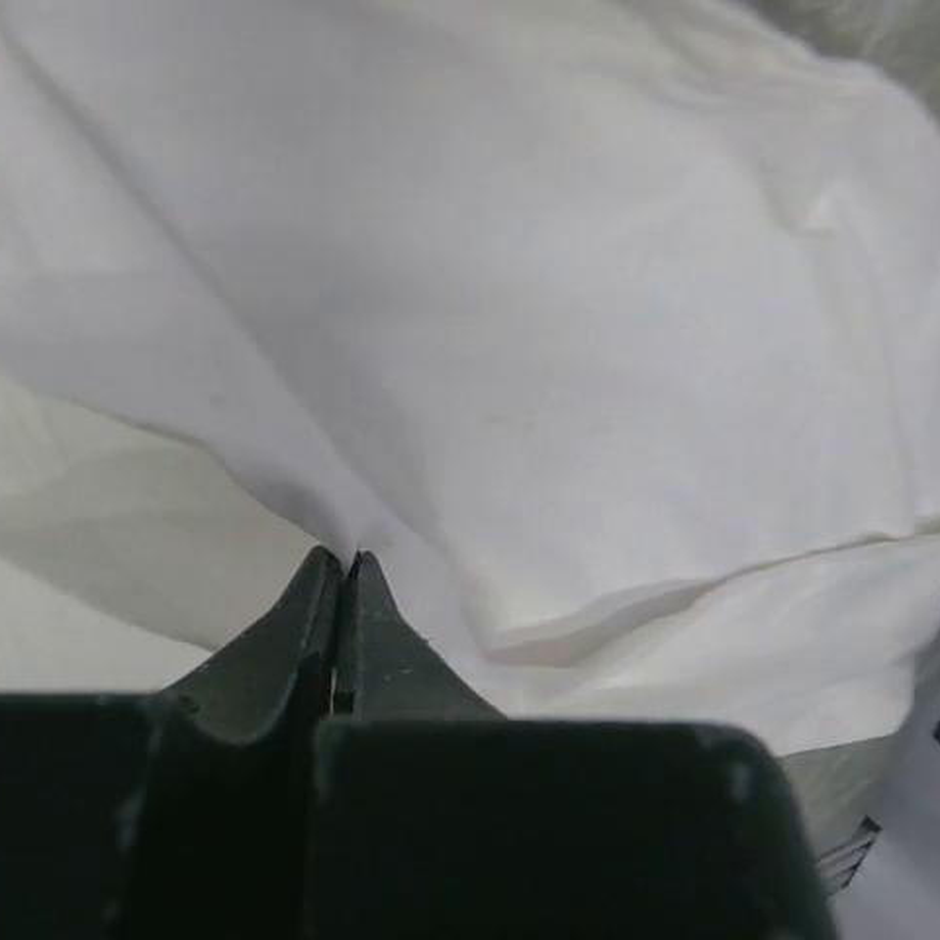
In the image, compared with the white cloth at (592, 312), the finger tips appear lower.
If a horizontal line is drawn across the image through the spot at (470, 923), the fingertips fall above it.
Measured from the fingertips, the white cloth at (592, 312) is 13.1 centimeters away.
